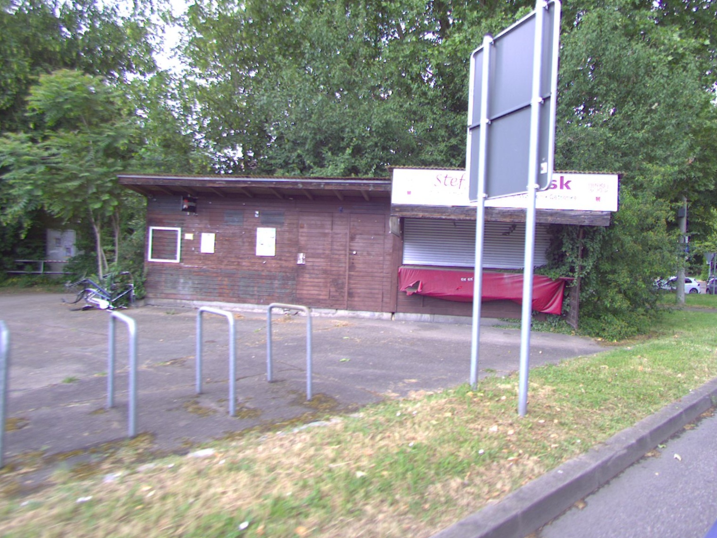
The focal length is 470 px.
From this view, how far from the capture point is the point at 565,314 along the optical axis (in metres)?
9.29

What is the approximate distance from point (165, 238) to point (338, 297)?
4.24m

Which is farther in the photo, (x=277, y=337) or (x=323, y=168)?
(x=323, y=168)

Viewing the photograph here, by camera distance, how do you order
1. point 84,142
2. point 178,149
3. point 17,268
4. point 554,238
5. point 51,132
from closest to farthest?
point 554,238 < point 51,132 < point 84,142 < point 178,149 < point 17,268

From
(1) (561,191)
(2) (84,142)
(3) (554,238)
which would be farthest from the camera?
(2) (84,142)

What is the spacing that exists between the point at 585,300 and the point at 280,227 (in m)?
6.82

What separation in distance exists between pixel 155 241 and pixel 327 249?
405 cm

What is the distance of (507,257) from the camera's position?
9551 millimetres

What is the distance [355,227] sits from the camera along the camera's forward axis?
1012 cm

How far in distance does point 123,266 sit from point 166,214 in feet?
5.22

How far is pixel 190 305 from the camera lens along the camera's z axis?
1083 centimetres

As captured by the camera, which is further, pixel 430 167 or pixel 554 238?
pixel 554 238

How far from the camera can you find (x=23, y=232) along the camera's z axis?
17.4 m

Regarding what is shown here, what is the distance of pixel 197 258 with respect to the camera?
10796 millimetres

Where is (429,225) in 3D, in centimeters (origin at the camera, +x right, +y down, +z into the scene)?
(152, -89, 990)

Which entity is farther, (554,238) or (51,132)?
(51,132)

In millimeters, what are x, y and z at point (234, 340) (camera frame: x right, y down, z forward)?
(-1965, 1094, 7539)

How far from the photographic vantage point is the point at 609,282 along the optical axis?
9.44 m

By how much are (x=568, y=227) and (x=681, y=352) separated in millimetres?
2614

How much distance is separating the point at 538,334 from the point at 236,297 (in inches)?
254

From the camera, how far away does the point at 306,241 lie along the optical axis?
33.8ft

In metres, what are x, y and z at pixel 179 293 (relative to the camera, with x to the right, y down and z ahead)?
(-4.07, 0.53, 10.87)

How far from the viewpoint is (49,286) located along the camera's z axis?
1800 centimetres
